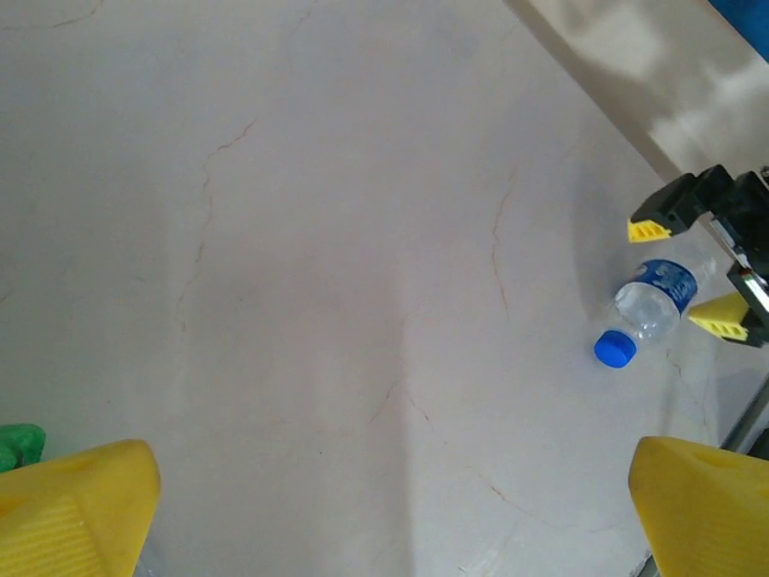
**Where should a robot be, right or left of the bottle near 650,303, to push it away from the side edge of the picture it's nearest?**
Right.

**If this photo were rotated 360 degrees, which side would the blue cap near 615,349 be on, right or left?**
Right.

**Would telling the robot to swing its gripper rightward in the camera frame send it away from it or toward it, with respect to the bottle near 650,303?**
Toward it.

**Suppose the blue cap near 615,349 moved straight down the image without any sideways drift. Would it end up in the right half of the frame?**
Yes.

